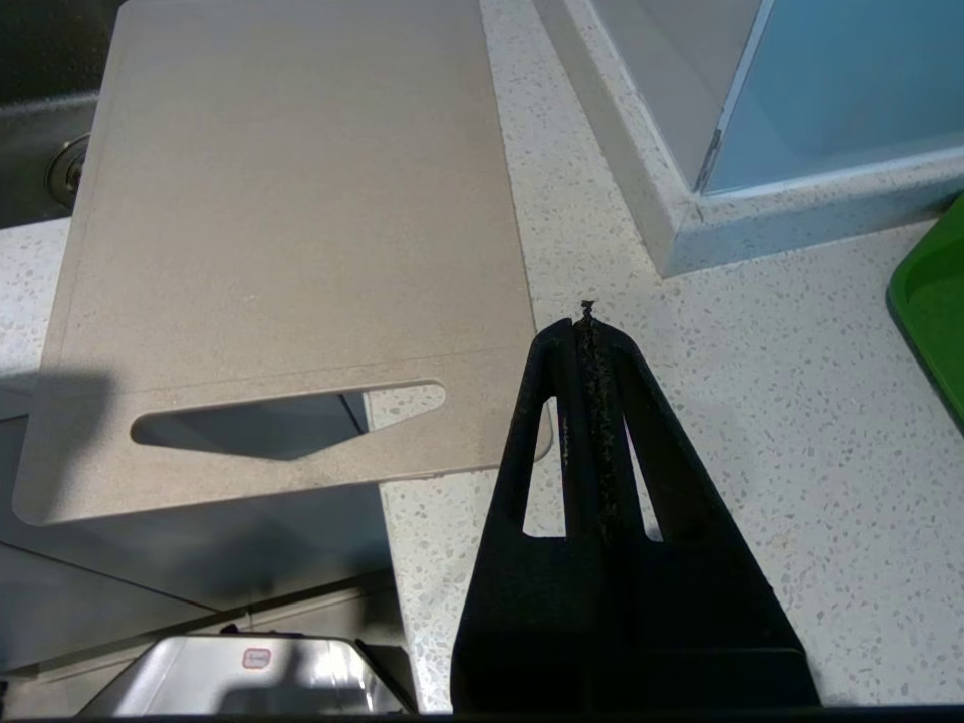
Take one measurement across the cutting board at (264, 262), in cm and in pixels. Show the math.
Real span: about 25.1 cm
Edges: (64, 262), (522, 262)
Apparent span = 522 - 64 = 458 px
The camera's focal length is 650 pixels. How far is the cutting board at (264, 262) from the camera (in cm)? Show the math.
Depth = focal length * real span / apparent span = 650 * 25.1 / 458 = 35.6 cm
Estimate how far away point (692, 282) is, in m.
0.357
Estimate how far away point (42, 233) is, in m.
0.366
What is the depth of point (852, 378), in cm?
33.6
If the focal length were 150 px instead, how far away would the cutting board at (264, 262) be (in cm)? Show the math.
Depth = focal length * real span / apparent span = 150 * 25.1 / 458 = 8.2 cm
